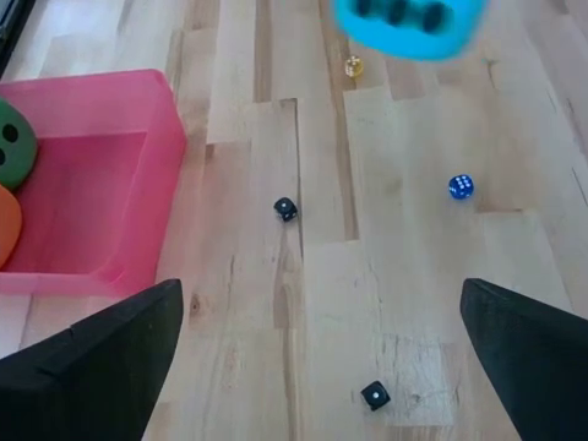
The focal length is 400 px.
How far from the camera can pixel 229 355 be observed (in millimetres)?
277

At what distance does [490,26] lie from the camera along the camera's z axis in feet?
1.273

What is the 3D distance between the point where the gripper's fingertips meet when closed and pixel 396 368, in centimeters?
17.6

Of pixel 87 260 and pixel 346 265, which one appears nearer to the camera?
pixel 346 265

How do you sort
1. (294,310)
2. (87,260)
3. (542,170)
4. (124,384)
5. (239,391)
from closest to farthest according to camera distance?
(124,384) < (239,391) < (294,310) < (542,170) < (87,260)

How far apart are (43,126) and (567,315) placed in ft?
1.499

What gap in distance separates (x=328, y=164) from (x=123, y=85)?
19.7cm

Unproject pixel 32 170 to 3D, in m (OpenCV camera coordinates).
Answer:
(-0.260, -0.049, 0.388)

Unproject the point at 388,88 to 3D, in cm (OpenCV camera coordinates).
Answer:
(8.8, -12.2, 37.0)

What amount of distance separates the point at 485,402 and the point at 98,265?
0.302 metres

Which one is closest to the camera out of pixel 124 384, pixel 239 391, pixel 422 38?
pixel 124 384

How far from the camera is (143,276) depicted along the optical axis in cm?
30.1

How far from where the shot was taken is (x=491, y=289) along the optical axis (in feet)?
0.322

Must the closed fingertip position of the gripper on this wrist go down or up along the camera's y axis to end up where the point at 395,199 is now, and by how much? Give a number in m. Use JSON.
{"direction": "up", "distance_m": 0.037}

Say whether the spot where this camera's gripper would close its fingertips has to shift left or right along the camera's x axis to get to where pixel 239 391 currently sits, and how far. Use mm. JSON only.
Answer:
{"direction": "left", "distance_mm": 45}

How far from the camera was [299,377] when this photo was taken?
0.264m

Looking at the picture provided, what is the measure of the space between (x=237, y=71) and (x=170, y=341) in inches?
14.41

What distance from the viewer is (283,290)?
29.4 cm

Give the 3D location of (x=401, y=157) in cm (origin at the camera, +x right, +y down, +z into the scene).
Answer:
(8.9, -5.3, 33.3)

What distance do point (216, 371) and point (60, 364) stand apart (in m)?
0.229

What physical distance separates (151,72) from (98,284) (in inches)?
7.09

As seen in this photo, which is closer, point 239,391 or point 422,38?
point 422,38

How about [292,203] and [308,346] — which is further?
[292,203]

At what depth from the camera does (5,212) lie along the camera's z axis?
1.094ft

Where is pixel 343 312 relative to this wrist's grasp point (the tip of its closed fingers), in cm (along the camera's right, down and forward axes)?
(2.6, 4.5, 17.0)

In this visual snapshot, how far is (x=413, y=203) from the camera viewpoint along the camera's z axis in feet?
1.019

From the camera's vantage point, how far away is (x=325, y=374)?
262 millimetres
